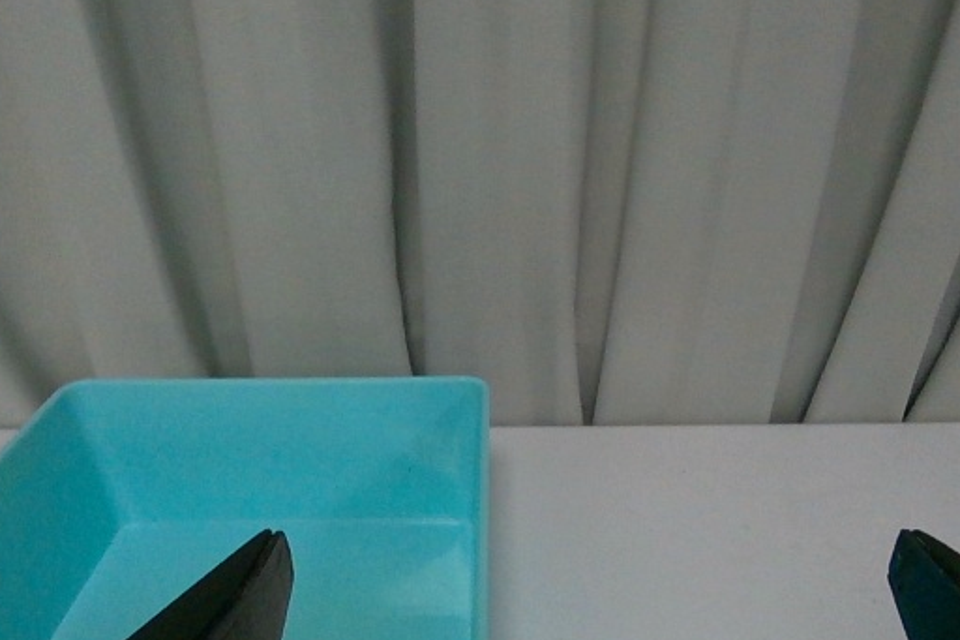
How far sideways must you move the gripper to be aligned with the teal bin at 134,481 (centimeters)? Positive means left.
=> +23.7
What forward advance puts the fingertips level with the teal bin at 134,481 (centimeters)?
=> 28.3
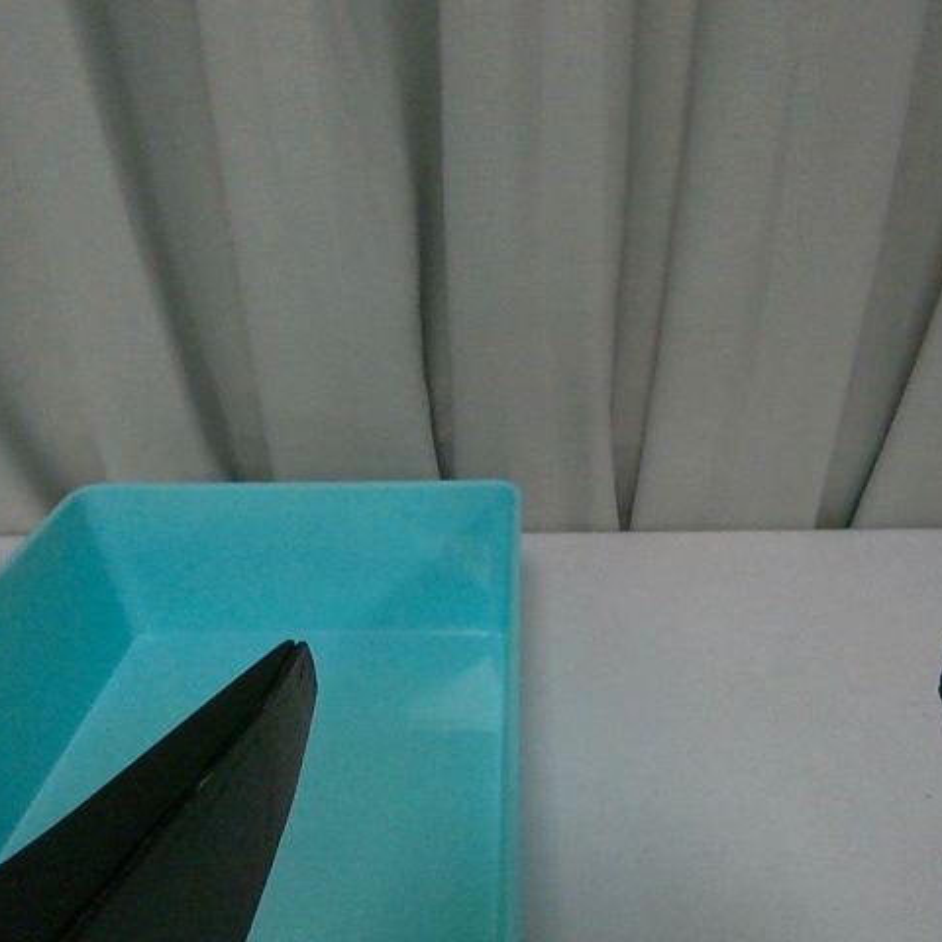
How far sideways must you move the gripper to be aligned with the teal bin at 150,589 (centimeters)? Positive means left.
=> +23.7
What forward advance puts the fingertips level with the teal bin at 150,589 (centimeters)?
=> 28.2
